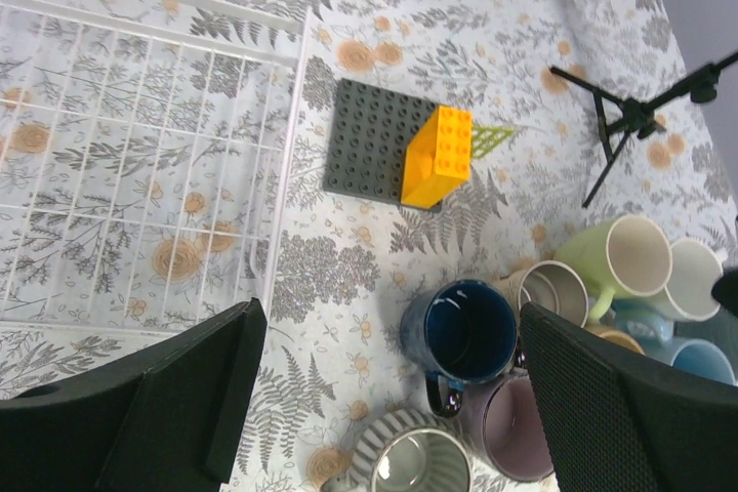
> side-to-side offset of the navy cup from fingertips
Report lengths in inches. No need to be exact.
The left-right offset of the navy cup with respect to the end effector is 3 inches to the right.
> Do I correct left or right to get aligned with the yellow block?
With respect to the fingers, the yellow block is located on the right.
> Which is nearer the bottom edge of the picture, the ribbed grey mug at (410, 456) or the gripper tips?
The ribbed grey mug at (410, 456) is closer to the bottom edge than the gripper tips.
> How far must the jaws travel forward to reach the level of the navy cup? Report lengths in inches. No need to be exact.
The navy cup lies ahead of the gripper tips, along the gripper axis, by 6 inches.
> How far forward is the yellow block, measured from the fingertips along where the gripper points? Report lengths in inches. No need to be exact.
The approach-axis offset between the TCP and the yellow block is 9 inches.
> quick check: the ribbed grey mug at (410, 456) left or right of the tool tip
Measured against the claw, the ribbed grey mug at (410, 456) lies right.
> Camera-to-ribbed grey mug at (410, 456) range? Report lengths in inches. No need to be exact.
Looking through the camera, the ribbed grey mug at (410, 456) is about 17 inches away.
